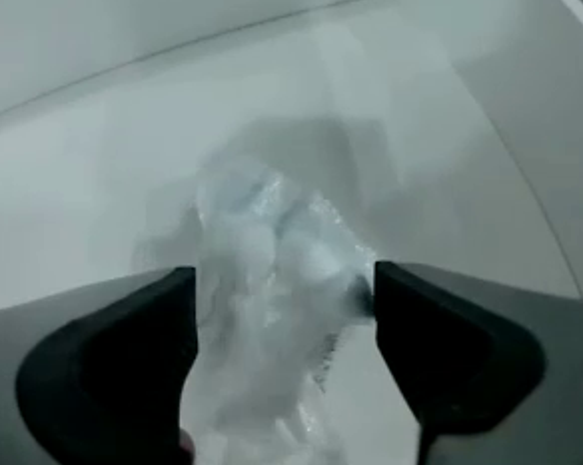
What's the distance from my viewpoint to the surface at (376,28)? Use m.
0.15 m

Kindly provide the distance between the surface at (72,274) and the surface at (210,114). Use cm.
10 cm

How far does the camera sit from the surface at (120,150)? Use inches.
5 in

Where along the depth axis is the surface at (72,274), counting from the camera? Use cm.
13 cm

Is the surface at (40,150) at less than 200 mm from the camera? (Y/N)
Y

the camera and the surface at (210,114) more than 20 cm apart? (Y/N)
N

